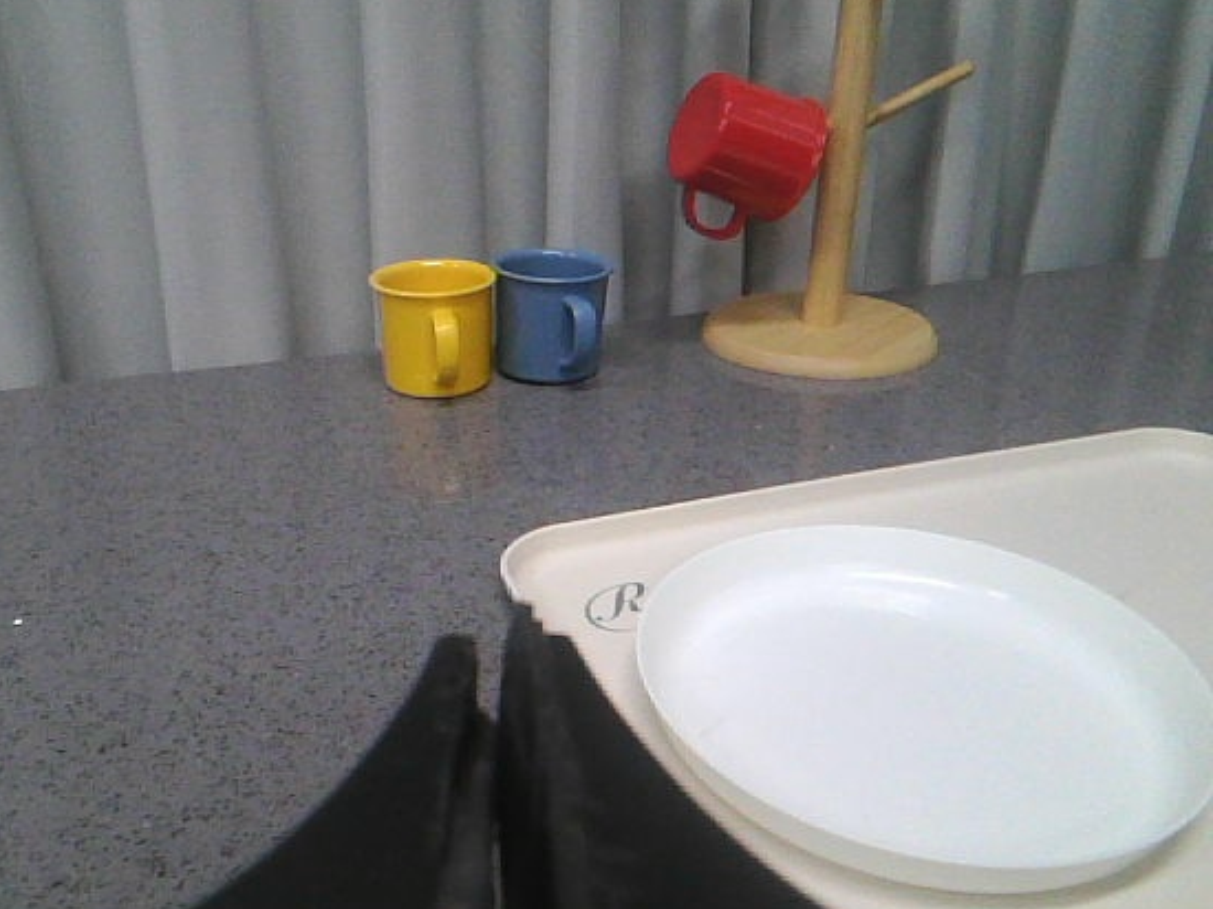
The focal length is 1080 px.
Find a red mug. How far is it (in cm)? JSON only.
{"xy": [744, 140], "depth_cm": 61.8}
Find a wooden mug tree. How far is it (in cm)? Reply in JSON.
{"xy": [828, 332], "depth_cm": 71.0}
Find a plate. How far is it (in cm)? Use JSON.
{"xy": [927, 707], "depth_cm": 37.0}
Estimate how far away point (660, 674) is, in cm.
37.7
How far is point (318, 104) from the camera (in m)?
0.667
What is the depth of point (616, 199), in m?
0.731
